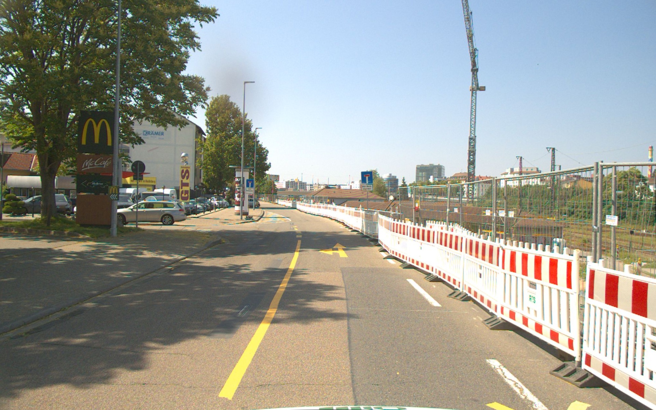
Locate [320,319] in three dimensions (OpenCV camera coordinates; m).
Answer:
(-0.17, 1.49, 7.29)

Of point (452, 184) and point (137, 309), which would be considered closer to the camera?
point (137, 309)

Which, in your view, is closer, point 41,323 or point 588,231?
point 588,231

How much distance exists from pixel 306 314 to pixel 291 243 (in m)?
13.2

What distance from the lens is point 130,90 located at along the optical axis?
23.1m

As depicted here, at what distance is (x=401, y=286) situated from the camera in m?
10.4

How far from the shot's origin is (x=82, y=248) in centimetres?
1609

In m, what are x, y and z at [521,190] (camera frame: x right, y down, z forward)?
(2.91, -0.17, 8.52)

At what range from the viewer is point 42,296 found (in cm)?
883

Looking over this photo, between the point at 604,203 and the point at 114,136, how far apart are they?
18.0m

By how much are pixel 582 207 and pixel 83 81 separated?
2065cm

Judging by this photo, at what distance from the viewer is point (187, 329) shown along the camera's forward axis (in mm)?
6817

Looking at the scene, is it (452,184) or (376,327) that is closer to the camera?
(376,327)

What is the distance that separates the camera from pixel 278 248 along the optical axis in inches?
736

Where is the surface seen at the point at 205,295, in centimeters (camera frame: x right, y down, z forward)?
(-216, 150, 930)

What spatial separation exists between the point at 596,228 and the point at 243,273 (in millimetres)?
8138

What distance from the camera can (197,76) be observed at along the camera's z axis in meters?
25.2

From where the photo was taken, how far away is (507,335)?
6.78m

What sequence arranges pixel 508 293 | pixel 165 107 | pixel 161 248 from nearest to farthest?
1. pixel 508 293
2. pixel 161 248
3. pixel 165 107

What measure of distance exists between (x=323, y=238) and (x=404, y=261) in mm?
8759

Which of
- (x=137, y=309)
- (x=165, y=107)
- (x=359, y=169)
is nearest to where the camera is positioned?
(x=137, y=309)

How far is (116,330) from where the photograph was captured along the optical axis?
6.76m

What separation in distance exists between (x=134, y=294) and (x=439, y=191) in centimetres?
767
